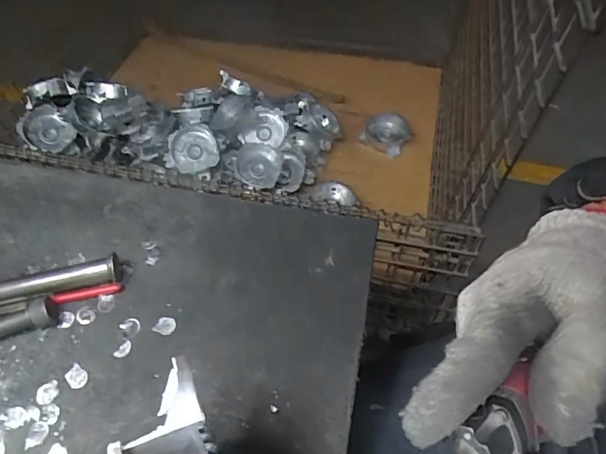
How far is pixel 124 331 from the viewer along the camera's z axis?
35.0 cm

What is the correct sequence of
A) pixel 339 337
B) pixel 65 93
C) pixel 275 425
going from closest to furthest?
pixel 275 425, pixel 339 337, pixel 65 93

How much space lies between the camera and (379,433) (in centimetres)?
39.1

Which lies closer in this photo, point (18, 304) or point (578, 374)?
point (578, 374)

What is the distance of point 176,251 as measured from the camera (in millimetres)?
397

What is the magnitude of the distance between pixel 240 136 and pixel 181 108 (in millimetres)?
196

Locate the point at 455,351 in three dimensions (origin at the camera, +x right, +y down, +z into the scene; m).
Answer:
(0.073, 0.060, 0.223)

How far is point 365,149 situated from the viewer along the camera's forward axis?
4.428 feet

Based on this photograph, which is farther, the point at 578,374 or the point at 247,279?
the point at 247,279

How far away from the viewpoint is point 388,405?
419mm

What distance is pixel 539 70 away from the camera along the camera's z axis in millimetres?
581

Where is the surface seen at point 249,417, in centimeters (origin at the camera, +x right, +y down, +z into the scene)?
(-3.9, 13.6, 31.7)

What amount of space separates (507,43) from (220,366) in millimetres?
734

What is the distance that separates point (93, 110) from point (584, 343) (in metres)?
1.282

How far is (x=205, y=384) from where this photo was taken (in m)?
0.329

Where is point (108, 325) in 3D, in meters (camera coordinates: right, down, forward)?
(-0.160, 0.081, 0.356)

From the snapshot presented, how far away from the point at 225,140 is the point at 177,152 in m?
0.144

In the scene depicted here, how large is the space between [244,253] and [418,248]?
1.627 feet

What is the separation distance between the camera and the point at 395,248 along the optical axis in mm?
829

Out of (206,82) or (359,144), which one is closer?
(359,144)

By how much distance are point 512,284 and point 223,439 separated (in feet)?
0.699

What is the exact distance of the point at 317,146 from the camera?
1.310 m

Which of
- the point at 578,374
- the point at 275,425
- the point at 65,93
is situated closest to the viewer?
the point at 578,374
